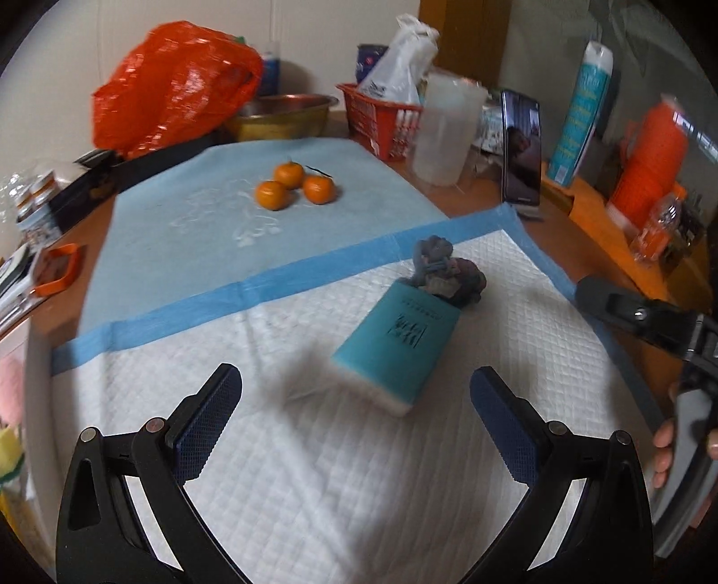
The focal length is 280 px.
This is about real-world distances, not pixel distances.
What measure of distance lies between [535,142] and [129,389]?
515mm

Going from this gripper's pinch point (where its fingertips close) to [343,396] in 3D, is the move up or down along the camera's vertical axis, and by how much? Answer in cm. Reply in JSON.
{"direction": "down", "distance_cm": 2.6}

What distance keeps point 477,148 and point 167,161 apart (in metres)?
0.564

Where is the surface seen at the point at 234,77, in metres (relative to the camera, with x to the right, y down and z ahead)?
(-0.165, -0.296, 0.264)

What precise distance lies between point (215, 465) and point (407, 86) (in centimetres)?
46.2

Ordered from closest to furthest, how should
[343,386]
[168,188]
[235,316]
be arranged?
[343,386] < [235,316] < [168,188]

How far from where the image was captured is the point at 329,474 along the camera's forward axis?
125mm

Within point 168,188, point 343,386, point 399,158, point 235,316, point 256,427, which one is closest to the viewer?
point 256,427

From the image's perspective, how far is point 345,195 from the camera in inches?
11.90

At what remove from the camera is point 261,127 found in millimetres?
325

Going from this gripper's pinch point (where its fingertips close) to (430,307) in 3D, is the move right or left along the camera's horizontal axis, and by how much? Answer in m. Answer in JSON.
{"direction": "right", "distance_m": 0.046}

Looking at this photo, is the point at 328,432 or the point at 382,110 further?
the point at 382,110

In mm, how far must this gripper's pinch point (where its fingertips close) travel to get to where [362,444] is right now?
50

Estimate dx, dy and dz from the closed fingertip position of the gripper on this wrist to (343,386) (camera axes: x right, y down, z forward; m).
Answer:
(-0.007, 0.021, 0.030)

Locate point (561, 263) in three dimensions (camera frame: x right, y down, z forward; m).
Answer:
(0.244, -0.035, 0.260)

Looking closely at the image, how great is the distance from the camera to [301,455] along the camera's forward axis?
0.131 meters

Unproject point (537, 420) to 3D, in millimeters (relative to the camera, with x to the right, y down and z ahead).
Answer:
(56, 39, 65)

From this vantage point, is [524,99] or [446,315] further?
[524,99]

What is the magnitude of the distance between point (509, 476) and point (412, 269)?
17.7cm

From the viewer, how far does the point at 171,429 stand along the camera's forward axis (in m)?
0.061

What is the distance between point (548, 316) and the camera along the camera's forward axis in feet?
0.679

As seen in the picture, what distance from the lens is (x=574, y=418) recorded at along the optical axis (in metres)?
0.144

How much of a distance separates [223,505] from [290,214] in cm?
25.8

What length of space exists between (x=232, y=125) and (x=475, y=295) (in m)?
0.384

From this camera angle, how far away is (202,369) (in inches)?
6.19

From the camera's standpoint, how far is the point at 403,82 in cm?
31.0

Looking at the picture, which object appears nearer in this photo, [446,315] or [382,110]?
[446,315]
